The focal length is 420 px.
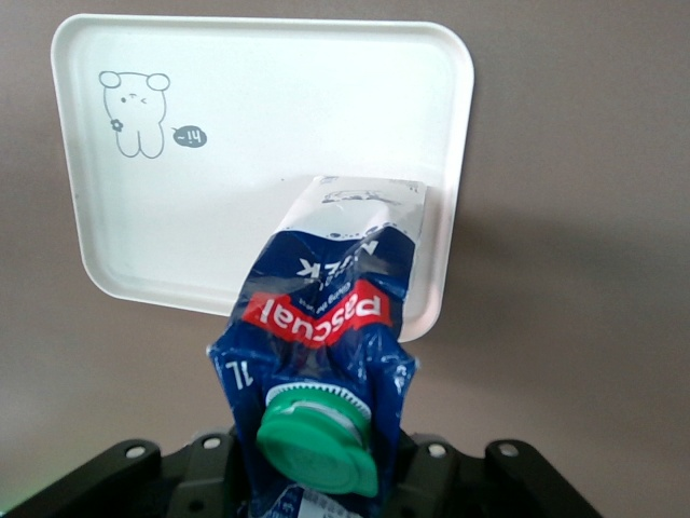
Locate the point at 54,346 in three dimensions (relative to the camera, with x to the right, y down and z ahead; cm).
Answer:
(-29.7, 8.7, 41.8)

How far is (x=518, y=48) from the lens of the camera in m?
0.256

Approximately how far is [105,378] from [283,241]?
35.3cm

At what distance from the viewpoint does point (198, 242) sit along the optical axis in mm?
346

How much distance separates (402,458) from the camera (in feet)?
0.387

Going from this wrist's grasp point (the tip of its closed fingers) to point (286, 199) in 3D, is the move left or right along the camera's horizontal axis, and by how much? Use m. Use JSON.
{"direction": "left", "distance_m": 0.036}

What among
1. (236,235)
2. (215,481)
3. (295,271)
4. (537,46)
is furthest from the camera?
(236,235)

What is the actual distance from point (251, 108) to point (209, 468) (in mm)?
260

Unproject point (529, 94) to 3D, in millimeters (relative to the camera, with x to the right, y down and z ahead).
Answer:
(115, -105, 263)

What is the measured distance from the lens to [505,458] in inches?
3.91

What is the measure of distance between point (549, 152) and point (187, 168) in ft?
0.867

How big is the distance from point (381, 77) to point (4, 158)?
33.4cm

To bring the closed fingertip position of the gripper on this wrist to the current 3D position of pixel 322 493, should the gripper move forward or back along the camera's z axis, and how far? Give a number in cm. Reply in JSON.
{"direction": "back", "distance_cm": 4.5}

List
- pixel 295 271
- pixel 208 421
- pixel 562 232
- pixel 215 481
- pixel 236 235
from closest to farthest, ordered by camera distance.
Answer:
pixel 215 481, pixel 295 271, pixel 562 232, pixel 236 235, pixel 208 421

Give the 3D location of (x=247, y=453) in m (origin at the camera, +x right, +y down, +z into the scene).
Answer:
(-0.027, 0.052, 0.112)

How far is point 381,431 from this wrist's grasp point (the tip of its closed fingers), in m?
0.053

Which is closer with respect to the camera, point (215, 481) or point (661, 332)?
point (215, 481)

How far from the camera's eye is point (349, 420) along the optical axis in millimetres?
111

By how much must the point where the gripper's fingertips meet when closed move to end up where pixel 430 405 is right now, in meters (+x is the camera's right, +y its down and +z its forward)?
(0.080, 0.061, 0.183)

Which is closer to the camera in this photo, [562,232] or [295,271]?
[295,271]

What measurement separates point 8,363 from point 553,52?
57.2cm

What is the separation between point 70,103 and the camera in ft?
1.068

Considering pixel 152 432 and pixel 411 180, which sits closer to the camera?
pixel 411 180

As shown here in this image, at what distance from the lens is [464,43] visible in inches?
10.32

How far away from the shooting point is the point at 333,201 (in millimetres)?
203

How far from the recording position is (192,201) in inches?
13.21

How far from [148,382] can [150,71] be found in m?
0.282
